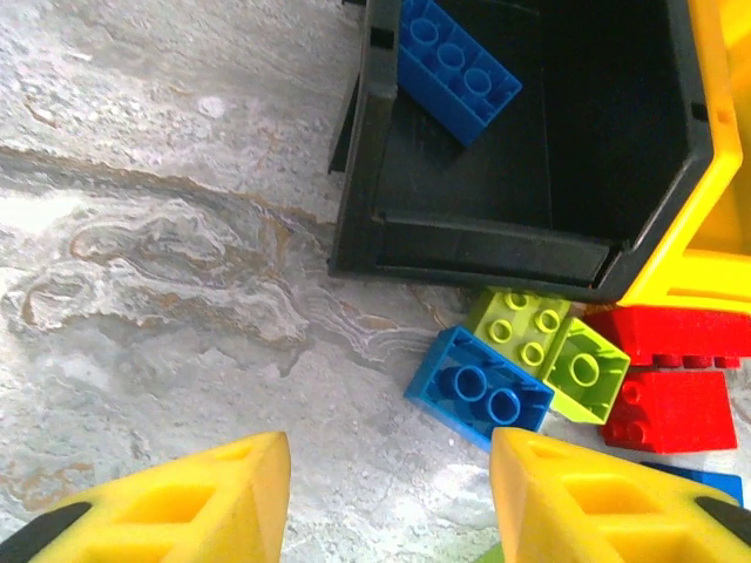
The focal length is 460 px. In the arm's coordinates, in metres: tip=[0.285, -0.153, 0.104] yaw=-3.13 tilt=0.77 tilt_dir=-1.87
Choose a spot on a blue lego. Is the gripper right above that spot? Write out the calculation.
Blue lego: pixel (465, 384)
Spot straight below the gripper: (321, 436)
Error right in the image ≈ 0.052 m
Error up in the image ≈ 0.019 m
Image right, in the arm's axes = (cos(yaw), sin(yaw)) = (cos(-3.13), sin(-3.13)) = (-1.000, -0.012)
Image up, in the arm's axes = (-sin(yaw), cos(yaw)) = (0.012, -1.000)
Move = error right × image right + error up × image up = 0.052 × (-1.000, -0.012) + 0.019 × (0.012, -1.000) = (-0.052, -0.020) m
New position = tip + move = (0.285, -0.153) + (-0.052, -0.020) = (0.233, -0.173) m
Length of the move = √((-0.052)² + (-0.020)²) = 0.056 m
Lined up (within 0.02 m)? 0.056 ≥ 0.02, so no
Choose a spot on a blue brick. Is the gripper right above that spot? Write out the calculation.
Blue brick: pixel (452, 76)
Spot straight below the gripper: (321, 436)
Error right in the image ≈ 0.048 m
Error up in the image ≈ 0.151 m
Image right, in the arm's axes = (cos(yaw), sin(yaw)) = (cos(-3.13), sin(-3.13)) = (-1.000, -0.012)
Image up, in the arm's axes = (-sin(yaw), cos(yaw)) = (0.012, -1.000)
Move = error right × image right + error up × image up = 0.048 × (-1.000, -0.012) + 0.151 × (0.012, -1.000) = (-0.046, -0.152) m
New position = tip + move = (0.285, -0.153) + (-0.046, -0.152) = (0.239, -0.305) m
Length of the move = √((-0.046)² + (-0.152)²) = 0.159 m
Lined up (within 0.02 m)? 0.159 ≥ 0.02, so no
